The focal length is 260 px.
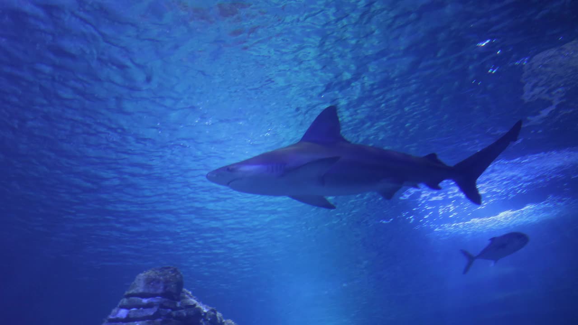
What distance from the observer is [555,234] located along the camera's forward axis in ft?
116

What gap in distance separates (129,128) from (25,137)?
4.50 meters

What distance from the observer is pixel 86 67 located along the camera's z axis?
27.8 ft

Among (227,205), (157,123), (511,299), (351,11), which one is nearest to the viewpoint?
(351,11)

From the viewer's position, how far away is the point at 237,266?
25844mm

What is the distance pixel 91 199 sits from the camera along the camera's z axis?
48.2 ft

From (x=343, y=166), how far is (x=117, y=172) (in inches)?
517

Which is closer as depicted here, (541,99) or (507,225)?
(541,99)

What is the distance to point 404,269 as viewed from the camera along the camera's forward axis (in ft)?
101

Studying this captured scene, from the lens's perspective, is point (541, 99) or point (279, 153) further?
point (541, 99)

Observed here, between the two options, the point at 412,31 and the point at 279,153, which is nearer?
the point at 279,153

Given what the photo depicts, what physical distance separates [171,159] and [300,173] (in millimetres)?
10608

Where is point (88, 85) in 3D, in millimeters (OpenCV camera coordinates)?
(-6872, -2642, 9000)

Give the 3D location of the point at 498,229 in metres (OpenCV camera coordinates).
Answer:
(22.76, 7.29, 28.52)

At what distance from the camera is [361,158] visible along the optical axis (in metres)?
3.75

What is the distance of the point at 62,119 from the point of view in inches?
400

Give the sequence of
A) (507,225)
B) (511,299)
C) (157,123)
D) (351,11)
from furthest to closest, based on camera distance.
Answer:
1. (511,299)
2. (507,225)
3. (157,123)
4. (351,11)

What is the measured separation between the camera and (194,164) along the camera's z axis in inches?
503

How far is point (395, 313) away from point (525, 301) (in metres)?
19.6

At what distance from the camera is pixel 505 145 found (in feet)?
12.7

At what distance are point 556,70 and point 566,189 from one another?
18443 millimetres

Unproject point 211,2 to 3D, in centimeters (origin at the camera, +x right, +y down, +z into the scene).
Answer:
(-209, -432, 709)

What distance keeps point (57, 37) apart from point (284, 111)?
24.1 feet
